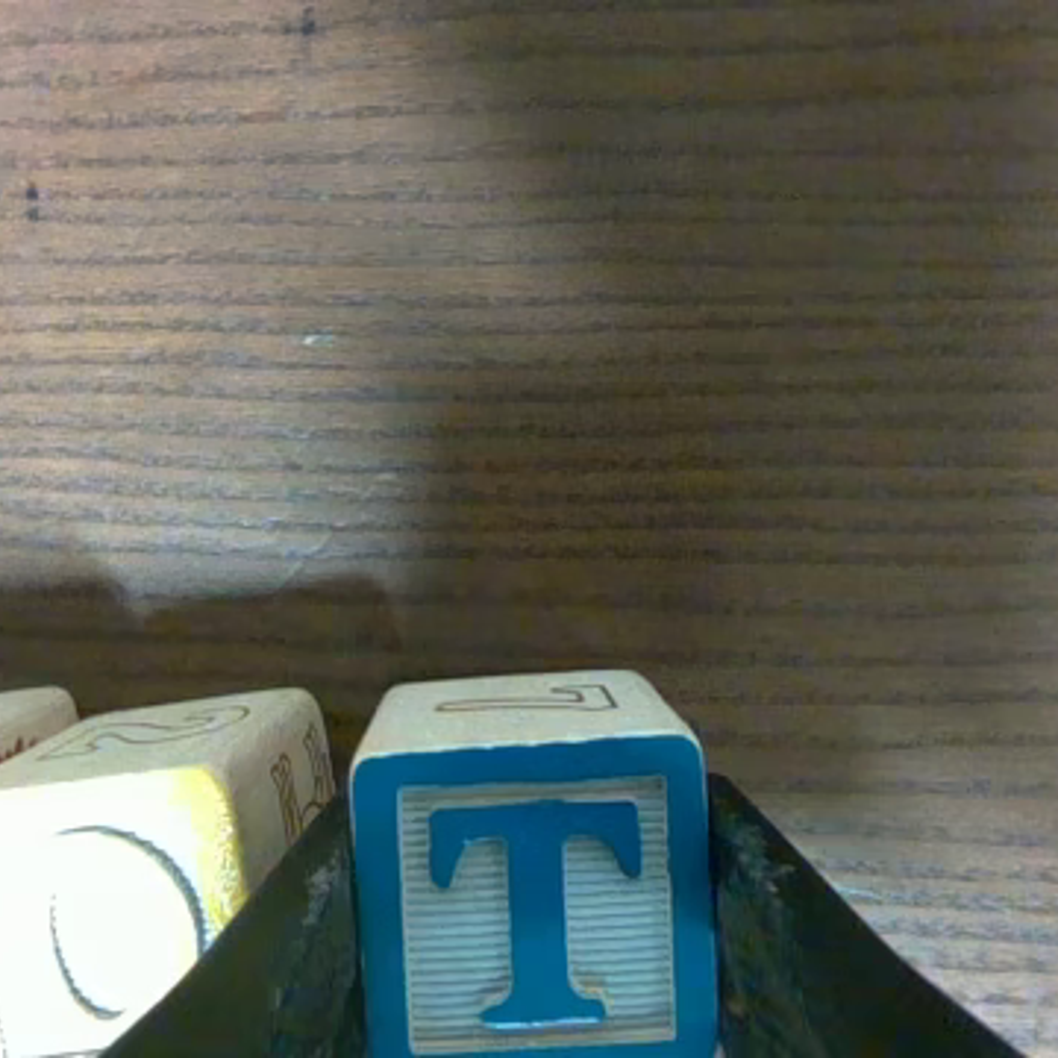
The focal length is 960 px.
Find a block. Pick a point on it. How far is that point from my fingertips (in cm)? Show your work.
Where the fingertips would meet: at (508, 875), depth ≈ 9.5 cm
Block: at (530, 794), depth ≈ 8.0 cm
Forward = object depth - fingertip depth = 8.0 - 9.5 = -1.5 cm
Right of the fingertips ≈ 0.2 cm
Down from the fingertips ≈ -1.2 cm
Straight-line distance = √(forward² + right² + down²) = √((-1.5)² + 0.2² + (-1.2)²) = 1.9 cm
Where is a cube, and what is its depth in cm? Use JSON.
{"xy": [104, 847], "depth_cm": 8.4}
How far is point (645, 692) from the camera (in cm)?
9.8
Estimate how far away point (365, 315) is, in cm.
11.0
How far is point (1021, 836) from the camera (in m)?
0.108
